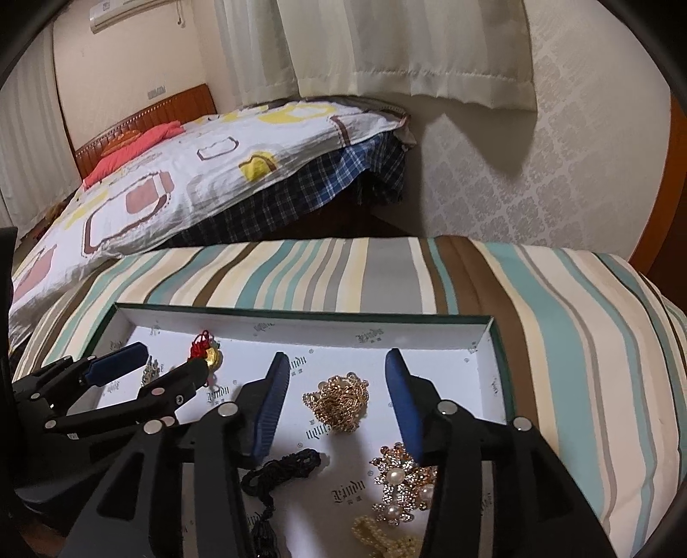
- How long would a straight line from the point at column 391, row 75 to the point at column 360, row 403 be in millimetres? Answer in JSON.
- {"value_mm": 734}
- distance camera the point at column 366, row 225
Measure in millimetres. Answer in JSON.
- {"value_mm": 1045}
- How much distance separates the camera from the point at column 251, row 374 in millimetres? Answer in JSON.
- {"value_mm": 171}
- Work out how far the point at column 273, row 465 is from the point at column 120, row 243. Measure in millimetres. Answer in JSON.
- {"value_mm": 521}
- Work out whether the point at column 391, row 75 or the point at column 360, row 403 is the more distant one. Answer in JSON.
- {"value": "point at column 391, row 75"}
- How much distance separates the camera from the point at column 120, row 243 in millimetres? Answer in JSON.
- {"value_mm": 392}
